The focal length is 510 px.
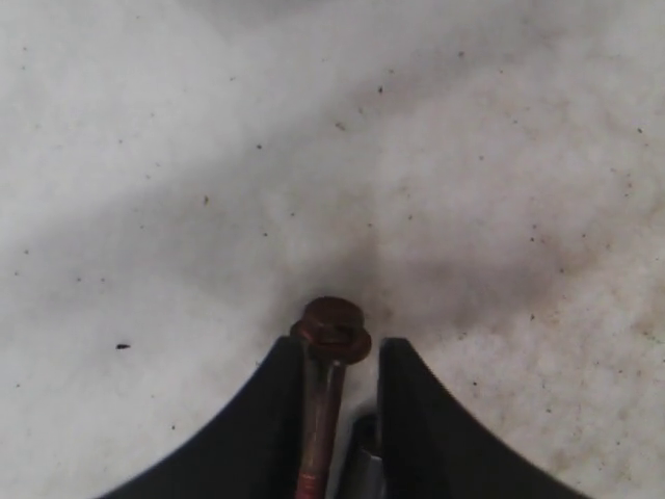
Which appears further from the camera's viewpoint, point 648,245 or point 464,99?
point 648,245

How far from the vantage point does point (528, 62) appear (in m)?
0.126

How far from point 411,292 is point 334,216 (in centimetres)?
3.1

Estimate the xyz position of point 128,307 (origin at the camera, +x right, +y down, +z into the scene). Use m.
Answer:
(-0.050, 0.019, 0.125)

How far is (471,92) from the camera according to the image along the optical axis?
0.126 metres

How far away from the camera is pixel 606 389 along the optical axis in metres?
0.160

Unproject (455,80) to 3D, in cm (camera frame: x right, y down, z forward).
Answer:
(2.9, -3.5, 12.4)

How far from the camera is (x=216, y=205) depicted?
0.122 metres

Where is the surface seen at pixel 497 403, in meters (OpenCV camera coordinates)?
(0.049, 0.053, 0.154)

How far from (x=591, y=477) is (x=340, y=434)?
90 millimetres

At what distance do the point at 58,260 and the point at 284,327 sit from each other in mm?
56

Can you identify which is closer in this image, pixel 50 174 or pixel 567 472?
pixel 50 174

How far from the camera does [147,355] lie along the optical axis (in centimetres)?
13.0

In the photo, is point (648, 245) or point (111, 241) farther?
point (648, 245)

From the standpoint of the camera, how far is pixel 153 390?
0.132 m

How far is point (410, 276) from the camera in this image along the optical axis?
0.137 metres

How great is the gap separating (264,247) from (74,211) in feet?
0.143

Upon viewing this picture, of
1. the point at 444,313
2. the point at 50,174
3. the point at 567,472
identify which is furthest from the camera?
the point at 567,472

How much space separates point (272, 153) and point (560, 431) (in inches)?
4.91

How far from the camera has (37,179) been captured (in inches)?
4.47

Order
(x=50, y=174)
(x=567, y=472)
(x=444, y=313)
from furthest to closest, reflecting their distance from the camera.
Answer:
(x=567, y=472) > (x=444, y=313) > (x=50, y=174)

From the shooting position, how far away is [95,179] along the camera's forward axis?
0.379 ft
